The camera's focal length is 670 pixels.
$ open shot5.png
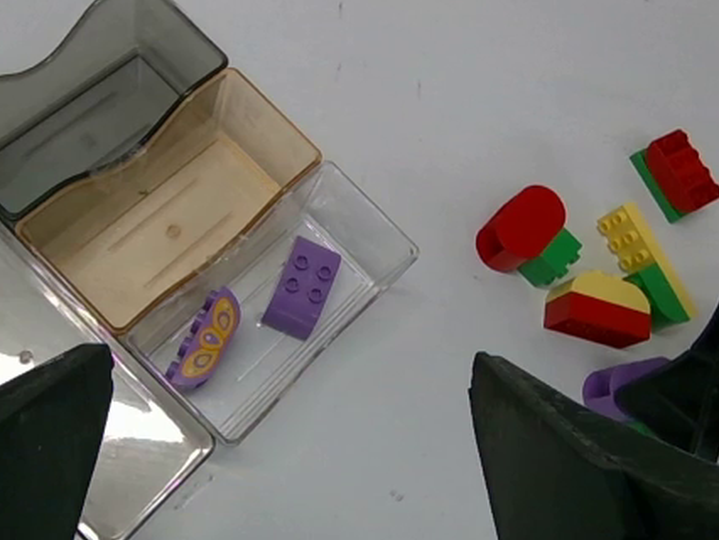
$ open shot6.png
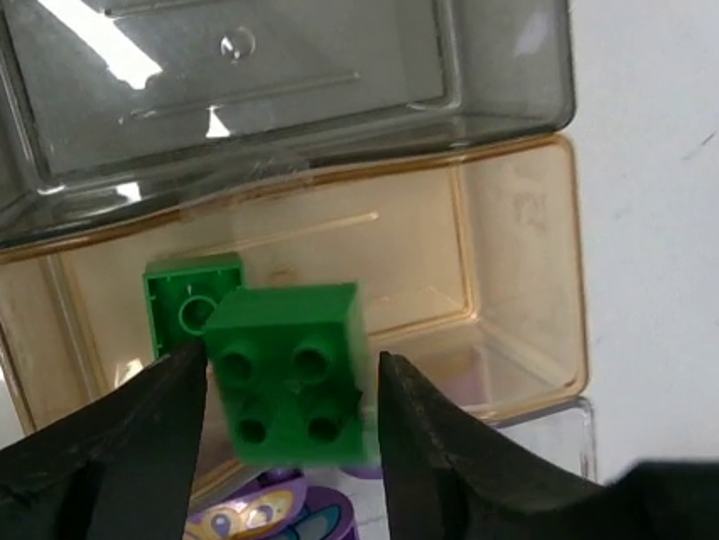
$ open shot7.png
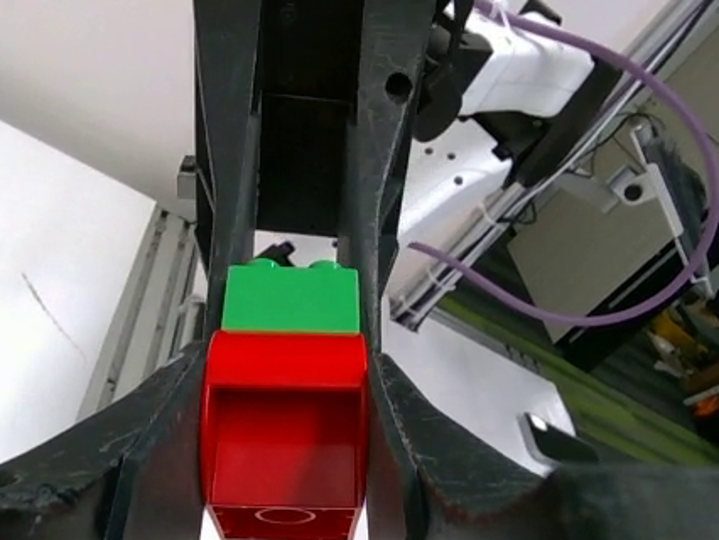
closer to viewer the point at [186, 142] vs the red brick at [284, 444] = the red brick at [284, 444]
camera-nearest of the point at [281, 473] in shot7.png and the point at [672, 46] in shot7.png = the point at [281, 473] in shot7.png
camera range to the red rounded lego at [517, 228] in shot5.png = 46.2 centimeters
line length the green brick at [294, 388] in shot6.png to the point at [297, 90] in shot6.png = 11.6 centimeters
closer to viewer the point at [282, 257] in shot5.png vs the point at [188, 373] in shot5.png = the point at [188, 373] in shot5.png
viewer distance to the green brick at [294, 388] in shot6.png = 15.1 centimeters
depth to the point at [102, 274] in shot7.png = 61.5 centimeters
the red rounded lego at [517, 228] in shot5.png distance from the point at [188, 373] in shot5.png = 24.2 centimeters
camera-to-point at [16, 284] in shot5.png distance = 37.9 centimeters
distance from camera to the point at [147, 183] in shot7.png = 80.0 centimeters
